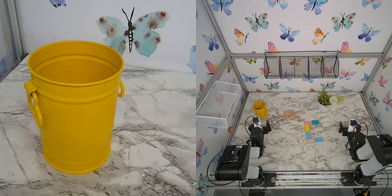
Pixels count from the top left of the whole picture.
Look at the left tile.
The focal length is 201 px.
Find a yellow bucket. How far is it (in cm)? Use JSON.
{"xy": [75, 106], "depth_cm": 18.2}
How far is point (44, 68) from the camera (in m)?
0.234
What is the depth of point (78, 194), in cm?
22.0
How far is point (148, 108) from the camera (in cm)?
33.4
